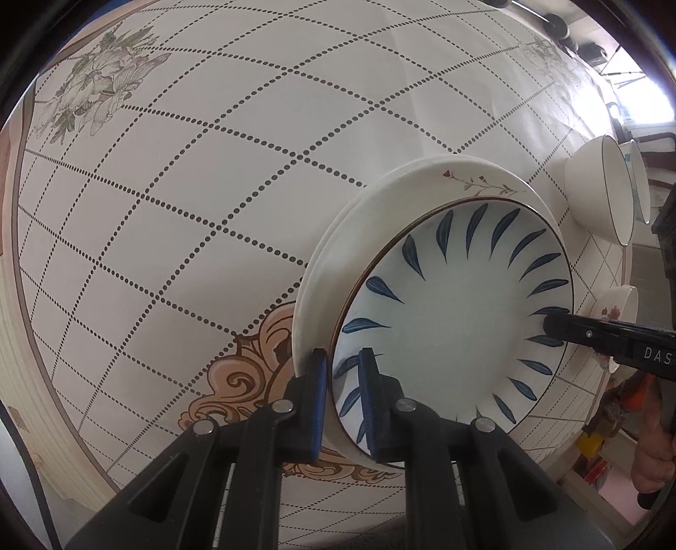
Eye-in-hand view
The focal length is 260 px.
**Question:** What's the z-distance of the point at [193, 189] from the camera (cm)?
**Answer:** 12.8

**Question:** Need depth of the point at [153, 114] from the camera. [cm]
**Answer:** 11.0

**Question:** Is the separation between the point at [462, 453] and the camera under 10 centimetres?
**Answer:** Yes.

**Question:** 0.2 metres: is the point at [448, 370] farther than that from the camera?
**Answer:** No.

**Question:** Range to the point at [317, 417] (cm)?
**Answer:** 7.3

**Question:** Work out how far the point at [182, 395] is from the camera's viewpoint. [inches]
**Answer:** 5.9

